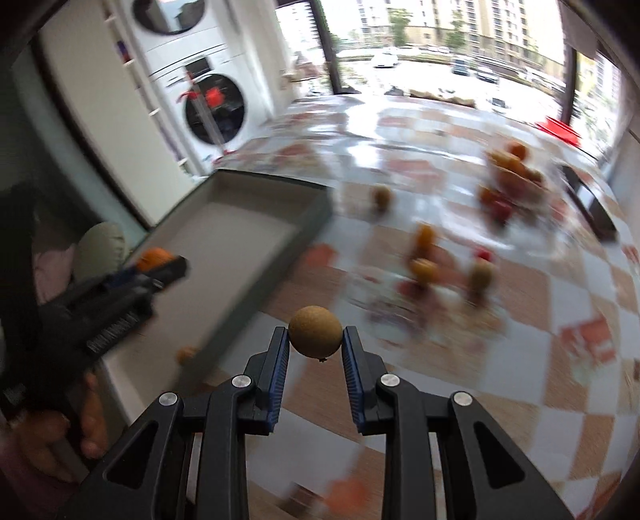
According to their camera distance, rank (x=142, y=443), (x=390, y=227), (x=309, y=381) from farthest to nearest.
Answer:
(x=390, y=227), (x=309, y=381), (x=142, y=443)

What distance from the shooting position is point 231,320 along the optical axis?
0.183m

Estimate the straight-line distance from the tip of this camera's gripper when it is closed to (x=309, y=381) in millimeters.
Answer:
58

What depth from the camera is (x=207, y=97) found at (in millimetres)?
1076

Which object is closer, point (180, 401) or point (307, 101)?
point (180, 401)

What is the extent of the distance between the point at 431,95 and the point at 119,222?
1.895 m

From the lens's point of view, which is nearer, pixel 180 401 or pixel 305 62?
pixel 180 401

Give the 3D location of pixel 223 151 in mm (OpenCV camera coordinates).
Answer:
(-500, -674, 1174)

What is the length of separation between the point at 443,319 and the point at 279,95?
1.894m

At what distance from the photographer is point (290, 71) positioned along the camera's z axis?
1186mm

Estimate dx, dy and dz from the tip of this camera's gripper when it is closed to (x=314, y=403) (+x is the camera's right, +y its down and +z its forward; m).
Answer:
(-0.001, 0.056, 0.029)

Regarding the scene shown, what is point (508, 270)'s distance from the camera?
6.90 inches

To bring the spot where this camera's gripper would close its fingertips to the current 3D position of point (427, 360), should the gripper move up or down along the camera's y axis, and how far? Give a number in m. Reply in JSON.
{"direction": "down", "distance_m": 0.026}

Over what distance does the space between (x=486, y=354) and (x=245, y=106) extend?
1.806 m

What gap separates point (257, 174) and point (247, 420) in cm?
28.3

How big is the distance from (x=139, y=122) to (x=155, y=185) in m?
0.290

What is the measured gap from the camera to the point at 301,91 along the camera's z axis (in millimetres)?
1415

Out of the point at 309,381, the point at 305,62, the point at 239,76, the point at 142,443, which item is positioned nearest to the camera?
the point at 142,443

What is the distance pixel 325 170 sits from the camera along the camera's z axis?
317 mm

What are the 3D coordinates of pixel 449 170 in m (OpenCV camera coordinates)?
(0.178, -0.135, 0.267)

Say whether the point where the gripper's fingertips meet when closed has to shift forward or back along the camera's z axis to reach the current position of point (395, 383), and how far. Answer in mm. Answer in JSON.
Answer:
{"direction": "back", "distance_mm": 54}

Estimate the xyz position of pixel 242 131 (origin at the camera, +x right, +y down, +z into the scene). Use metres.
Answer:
(-0.499, -0.986, 1.453)

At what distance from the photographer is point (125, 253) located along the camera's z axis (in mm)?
559

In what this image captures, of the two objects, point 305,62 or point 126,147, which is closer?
point 126,147

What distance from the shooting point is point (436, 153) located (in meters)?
0.294

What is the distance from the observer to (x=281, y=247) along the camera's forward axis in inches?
7.93

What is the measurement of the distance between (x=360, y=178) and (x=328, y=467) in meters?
0.302
